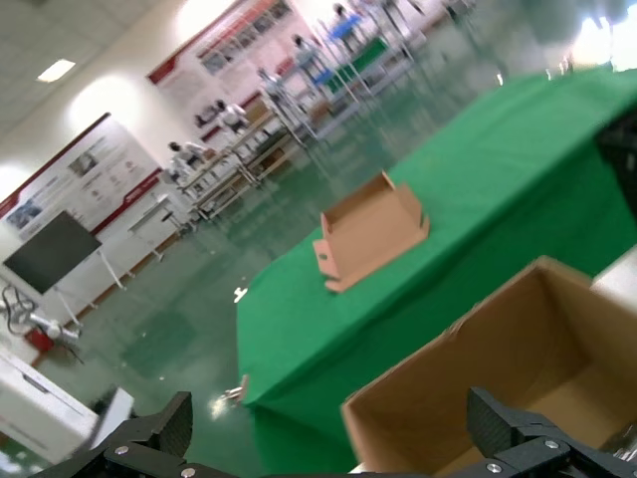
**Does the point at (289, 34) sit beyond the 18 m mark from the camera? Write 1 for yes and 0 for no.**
0

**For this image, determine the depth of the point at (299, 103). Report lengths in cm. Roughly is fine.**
approximately 711 cm

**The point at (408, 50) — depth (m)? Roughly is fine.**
approximately 7.23 m

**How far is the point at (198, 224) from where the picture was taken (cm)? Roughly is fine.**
approximately 796 cm

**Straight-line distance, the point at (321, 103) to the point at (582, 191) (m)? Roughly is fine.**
approximately 6.84 m

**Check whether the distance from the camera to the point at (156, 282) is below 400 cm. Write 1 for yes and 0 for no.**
0

